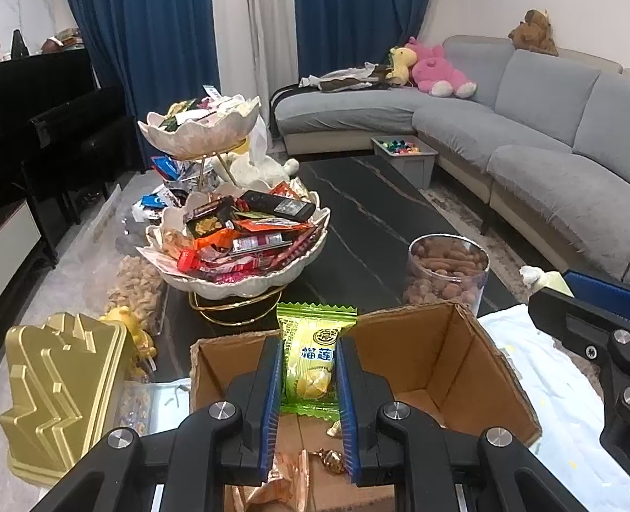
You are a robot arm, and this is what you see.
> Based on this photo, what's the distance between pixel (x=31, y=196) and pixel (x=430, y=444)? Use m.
Around 1.762m, point to point.
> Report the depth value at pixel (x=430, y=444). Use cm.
I'd estimate 6.5cm.
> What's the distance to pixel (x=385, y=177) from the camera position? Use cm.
Somewhere near 87.7cm.
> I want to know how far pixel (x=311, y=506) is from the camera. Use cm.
Somewhere near 25.7cm.
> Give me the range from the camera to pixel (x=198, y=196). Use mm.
Roughly 571mm from the viewpoint.
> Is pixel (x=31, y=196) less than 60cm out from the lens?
No
